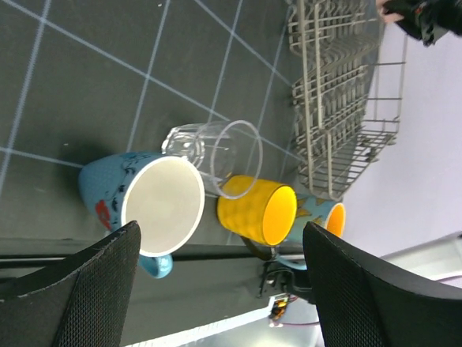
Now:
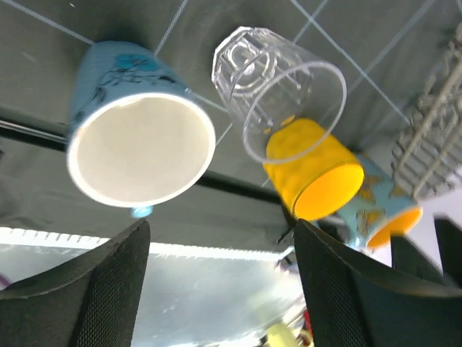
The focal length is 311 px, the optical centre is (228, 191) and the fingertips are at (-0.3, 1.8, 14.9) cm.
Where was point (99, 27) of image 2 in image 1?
[85, 154]
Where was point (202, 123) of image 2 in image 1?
[193, 174]
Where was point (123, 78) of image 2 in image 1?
[138, 159]
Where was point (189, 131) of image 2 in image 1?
[185, 185]
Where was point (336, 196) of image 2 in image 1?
[284, 217]
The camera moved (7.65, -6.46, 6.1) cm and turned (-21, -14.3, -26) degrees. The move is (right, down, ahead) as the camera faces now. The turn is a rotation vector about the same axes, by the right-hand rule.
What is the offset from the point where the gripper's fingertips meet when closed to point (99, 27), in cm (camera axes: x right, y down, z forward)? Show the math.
Same point in image 1: (85, 154)
Lens distortion: small
With the camera's turn undone = (85, 154) rotated by (21, 14.3, 26) degrees = (214, -11)
Shift in x = 214 - 99 = 115 px
Pixels from centre = 214 - 228 = -14 px
Depth = (focal length × move right - pixels from centre × move ahead) / shift = (311 × 7.65 - (-14) × 6.1) / 115 = (2379.15 - (-85.4)) / 115 = 2464.55 / 115 = 21.4 cm
Right of the camera ≈ -9.0 cm
Down from the camera ≈ -11.4 cm
Offset = (right, down, depth) - fingertips = (-9.0, -11.4, 21.4) - (-0.3, 1.8, 14.9) = (-8.7, -13.2, 6.5) cm
Between the fingers? no
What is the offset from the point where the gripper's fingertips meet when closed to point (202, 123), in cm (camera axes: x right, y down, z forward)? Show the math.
Same point in image 1: (193, 174)
Lens distortion: small
With the camera's turn undone = (193, 174) rotated by (21, 14.3, 26) degrees = (310, 58)
Shift in x = 310 - 202 = 108 px
Pixels from centre = 310 - 228 = 82 px
Depth = (focal length × move right - pixels from centre × move ahead) / shift = (311 × 7.65 - 82 × 6.1) / 108 = (2379.15 - 500.2) / 108 = 1878.95 / 108 = 17.4 cm
Right of the camera = (x - centre x) × depth / focal length = (202 - 228) × 17.4 / 311 = -1.5 cm
Down from the camera = (y - centre y) × depth / focal length = (123 - 191) × 17.4 / 311 = -3.8 cm
Offset = (right, down, depth) - fingertips = (-1.5, -3.8, 17.4) - (-0.3, 1.8, 14.9) = (-1.2, -5.6, 2.5) cm
Between the fingers? no
